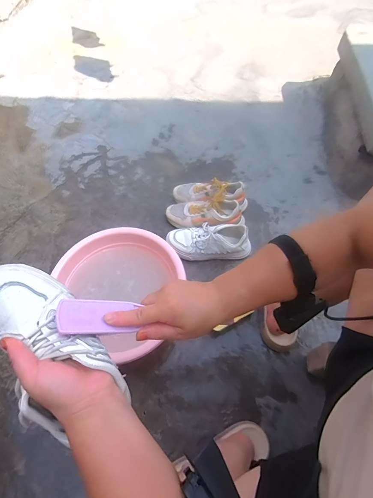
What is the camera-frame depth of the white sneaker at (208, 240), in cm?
84.4
